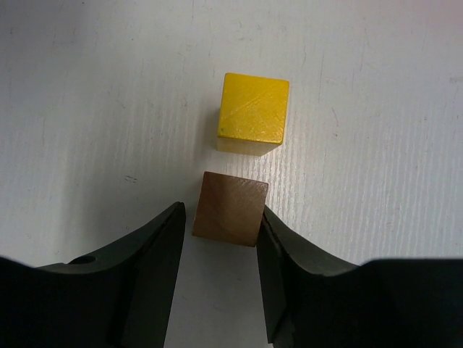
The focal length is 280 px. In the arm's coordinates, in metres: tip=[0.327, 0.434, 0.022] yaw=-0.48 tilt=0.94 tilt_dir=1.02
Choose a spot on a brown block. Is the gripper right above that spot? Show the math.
Brown block: at (232, 201)
Where the gripper would land: (219, 209)
Error right in the picture ≈ 0.001 m
Error up in the picture ≈ 0.006 m
Picture right, in the arm's axes = (cos(yaw), sin(yaw)) = (cos(-0.48), sin(-0.48)) = (0.887, -0.462)
Picture up, in the arm's axes = (-sin(yaw), cos(yaw)) = (0.462, 0.887)
Move = error right · picture right + error up · picture up = 0.001 · (0.887, -0.462) + 0.006 · (0.462, 0.887) = (0.004, 0.005) m
New position = tip + move = (0.327, 0.434) + (0.004, 0.005) = (0.331, 0.439) m
Distance to move = √(0.004² + 0.005²) = 0.006 m
Lined up (within 0.02 m)? 0.006 < 0.02, so yes
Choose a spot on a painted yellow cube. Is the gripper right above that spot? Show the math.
Painted yellow cube: at (255, 101)
Where the gripper would land: (219, 209)
Error right in the picture ≈ 0.010 m
Error up in the picture ≈ 0.042 m
Picture right, in the arm's axes = (cos(yaw), sin(yaw)) = (cos(-0.48), sin(-0.48)) = (0.887, -0.462)
Picture up, in the arm's axes = (-sin(yaw), cos(yaw)) = (0.462, 0.887)
Move = error right · picture right + error up · picture up = 0.010 · (0.887, -0.462) + 0.042 · (0.462, 0.887) = (0.028, 0.033) m
New position = tip + move = (0.327, 0.434) + (0.028, 0.033) = (0.355, 0.467) m
Distance to move = √(0.028² + 0.033²) = 0.043 m
Lined up (within 0.02 m)? 0.043 ≥ 0.02, so no
